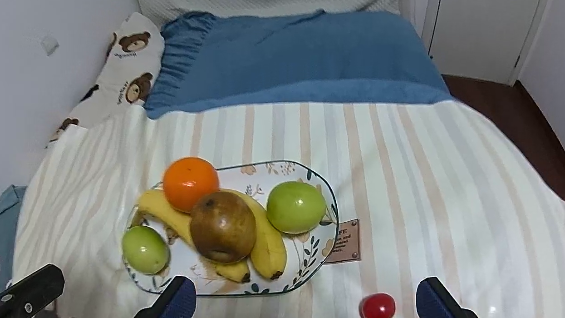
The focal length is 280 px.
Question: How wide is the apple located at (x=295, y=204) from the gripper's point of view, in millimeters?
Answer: 59

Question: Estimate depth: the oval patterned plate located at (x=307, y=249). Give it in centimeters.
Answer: 29.0

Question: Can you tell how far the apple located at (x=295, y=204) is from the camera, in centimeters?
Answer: 27.4

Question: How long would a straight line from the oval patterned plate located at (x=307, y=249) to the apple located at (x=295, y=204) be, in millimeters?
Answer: 51

